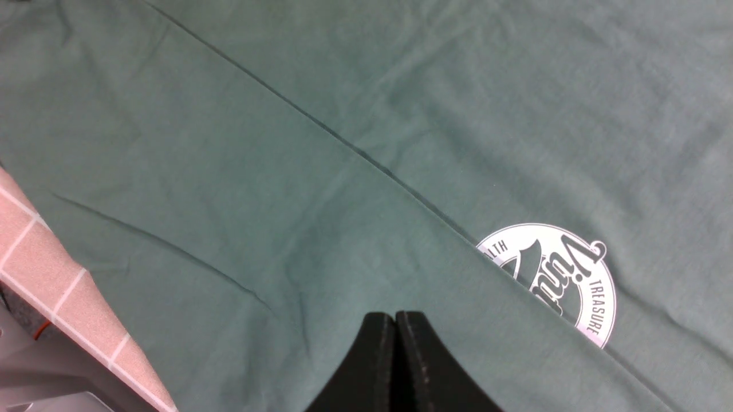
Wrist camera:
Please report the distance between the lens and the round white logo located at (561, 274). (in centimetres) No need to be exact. 28
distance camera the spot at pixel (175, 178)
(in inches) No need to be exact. 13
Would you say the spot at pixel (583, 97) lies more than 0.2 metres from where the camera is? Yep
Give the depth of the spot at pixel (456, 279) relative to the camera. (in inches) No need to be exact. 11
